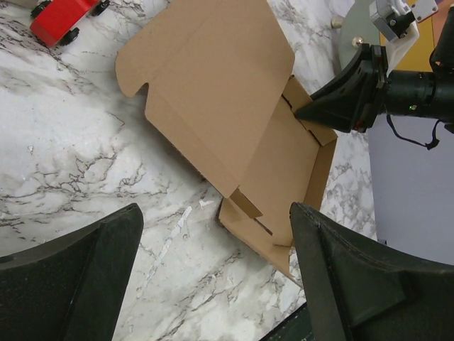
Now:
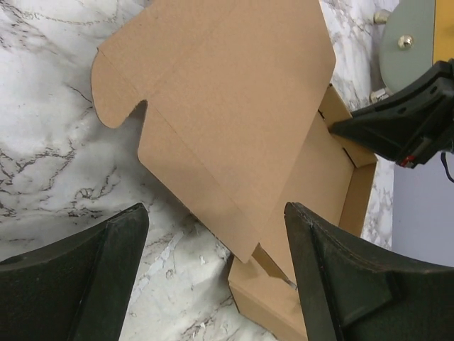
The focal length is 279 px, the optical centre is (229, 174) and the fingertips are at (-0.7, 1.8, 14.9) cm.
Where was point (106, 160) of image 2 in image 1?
[136, 159]
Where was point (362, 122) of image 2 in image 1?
[319, 104]
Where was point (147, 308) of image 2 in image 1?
[173, 261]
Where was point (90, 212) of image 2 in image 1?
[129, 193]
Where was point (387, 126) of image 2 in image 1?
[337, 104]
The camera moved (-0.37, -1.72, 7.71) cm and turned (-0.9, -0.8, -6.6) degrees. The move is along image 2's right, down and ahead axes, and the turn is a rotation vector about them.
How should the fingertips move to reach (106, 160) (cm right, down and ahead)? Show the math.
Match in image 1: (136, 159)
Lens distortion: small
Corrected for the turn = (136, 159) rotated by (0.9, 0.8, 6.6) degrees = (143, 144)
Shift in x = 143 − 106 = 37 px
Pixels from centre = 143 − 229 = -86 px
Depth = (focal length × move right − pixels from centre × move ahead) ÷ shift = (279 × (-0.37) − (-86) × 7.71) ÷ 37 = (-103.23 − (-663.06)) ÷ 37 = 559.83 ÷ 37 = 15.1 cm
Right of the camera = (x − centre x) × depth ÷ focal length = (106 − 229) × 15.1 ÷ 279 = -6.7 cm
Down from the camera = (y − centre y) × depth ÷ focal length = (160 − 174) × 15.1 ÷ 279 = -0.8 cm
From the fingertips = (right, down, depth) − fingertips = (-6.7, -0.8, 15.1) − (-0.7, 1.8, 14.9) = (-6.0, -2.6, 0.2) cm
If I closed now, would that point be between the fingertips? no
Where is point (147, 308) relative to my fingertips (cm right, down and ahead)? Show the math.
Match in image 1: (173, 261)
Lens distortion: small
Corrected for the turn = (173, 261) rotated by (0.9, 0.8, 6.6) degrees = (168, 249)
Shift in y = 249 − 308 = -59 px
Pixels from centre = 249 − 174 = 75 px
Depth = (focal length × move down − pixels from centre × move ahead) ÷ shift = (279 × (-1.72) − 75 × 7.71) ÷ (-59) = (-479.88 − 578.25) ÷ (-59) = -1058.13 ÷ (-59) = 17.9 cm
Right of the camera = (x − centre x) × depth ÷ focal length = (147 − 229) × 17.9 ÷ 279 = -5.3 cm
Down from the camera = (y − centre y) × depth ÷ focal length = (308 − 174) × 17.9 ÷ 279 = 8.6 cm
From the fingertips = (right, down, depth) − fingertips = (-5.3, 8.6, 17.9) − (-0.7, 1.8, 14.9) = (-4.6, 6.8, 3.0) cm
If I closed now, would that point be between the fingertips? no
